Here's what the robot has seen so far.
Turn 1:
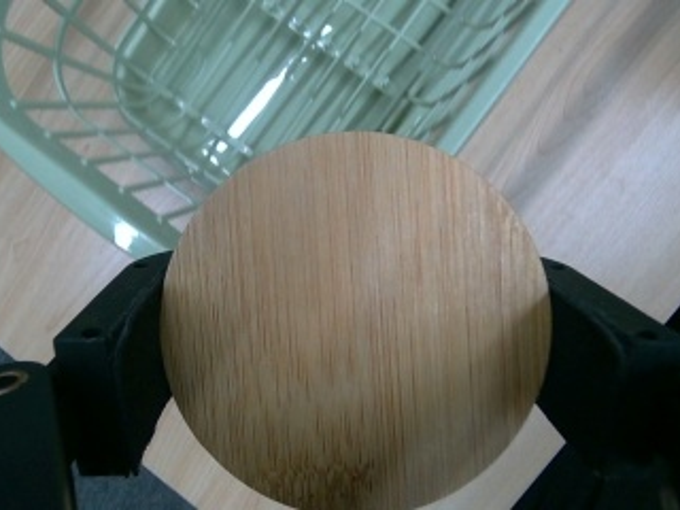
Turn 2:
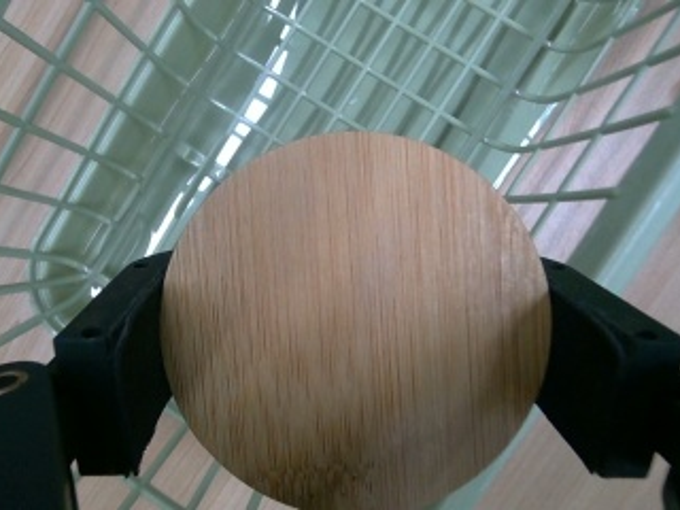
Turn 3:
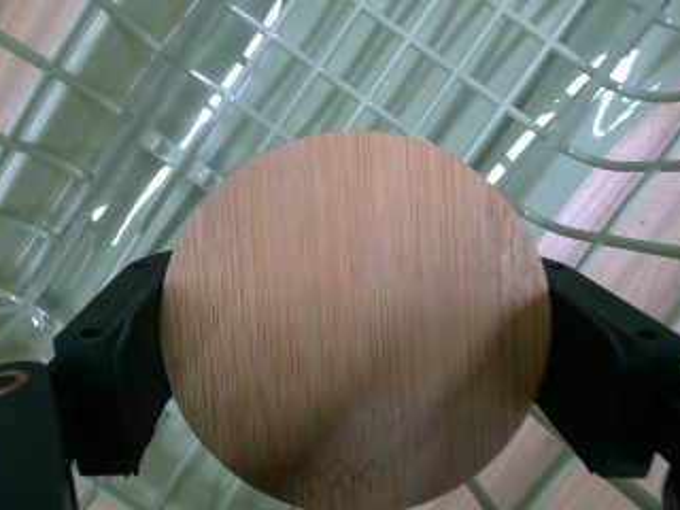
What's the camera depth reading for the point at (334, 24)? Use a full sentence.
Measured from the camera, the point at (334, 24) is 199 mm away.
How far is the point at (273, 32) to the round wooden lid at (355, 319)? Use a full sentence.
The vector from the point at (273, 32) to the round wooden lid at (355, 319) has a length of 168 mm.
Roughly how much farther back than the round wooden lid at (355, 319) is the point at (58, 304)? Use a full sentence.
Behind the round wooden lid at (355, 319), at a greater camera distance, sits the point at (58, 304), by 123 mm.
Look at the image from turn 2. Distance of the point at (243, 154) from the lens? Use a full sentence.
Relative to the camera, the point at (243, 154) sits at a depth of 271 mm.
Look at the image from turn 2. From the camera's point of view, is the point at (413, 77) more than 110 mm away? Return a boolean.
True
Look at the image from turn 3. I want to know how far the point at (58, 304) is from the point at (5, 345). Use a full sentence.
distance from the point at (58, 304) to the point at (5, 345) is roughly 26 mm
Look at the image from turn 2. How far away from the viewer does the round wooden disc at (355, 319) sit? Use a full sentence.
The camera depth at the round wooden disc at (355, 319) is 71 mm.
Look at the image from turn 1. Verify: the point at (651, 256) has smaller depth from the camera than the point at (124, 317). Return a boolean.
False
